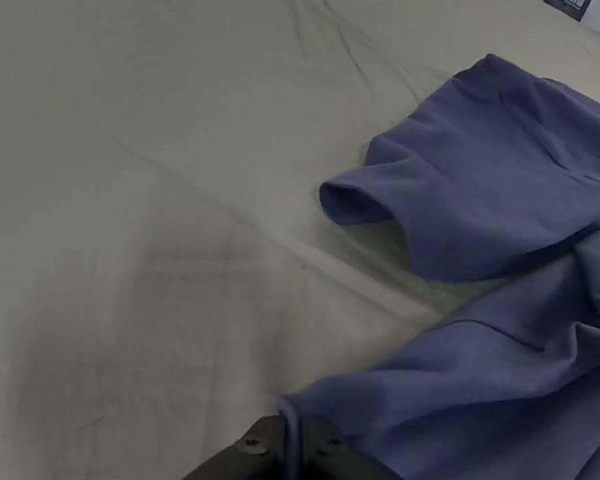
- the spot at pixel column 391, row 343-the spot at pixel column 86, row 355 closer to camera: The spot at pixel column 86, row 355.
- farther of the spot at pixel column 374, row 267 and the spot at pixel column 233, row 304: The spot at pixel column 374, row 267.
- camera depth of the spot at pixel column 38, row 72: 19 centimeters.
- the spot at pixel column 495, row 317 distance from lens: 15 centimeters.
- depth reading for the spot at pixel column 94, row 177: 16 centimeters.
